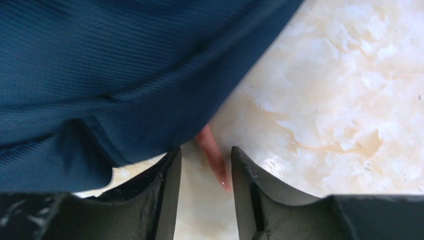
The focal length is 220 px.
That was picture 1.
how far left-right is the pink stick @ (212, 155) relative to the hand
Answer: right: 4 mm
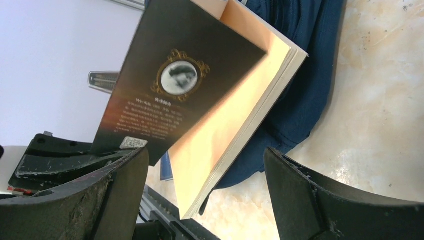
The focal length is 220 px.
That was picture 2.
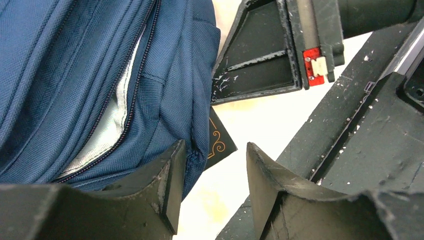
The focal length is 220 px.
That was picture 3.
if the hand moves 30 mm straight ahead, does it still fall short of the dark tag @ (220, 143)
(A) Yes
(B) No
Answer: B
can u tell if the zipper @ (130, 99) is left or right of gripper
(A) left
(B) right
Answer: A
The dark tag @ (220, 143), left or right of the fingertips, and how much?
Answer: right: 4 mm
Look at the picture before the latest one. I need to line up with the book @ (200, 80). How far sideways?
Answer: left: 6 mm
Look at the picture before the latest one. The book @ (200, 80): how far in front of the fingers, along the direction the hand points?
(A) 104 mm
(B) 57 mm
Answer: B
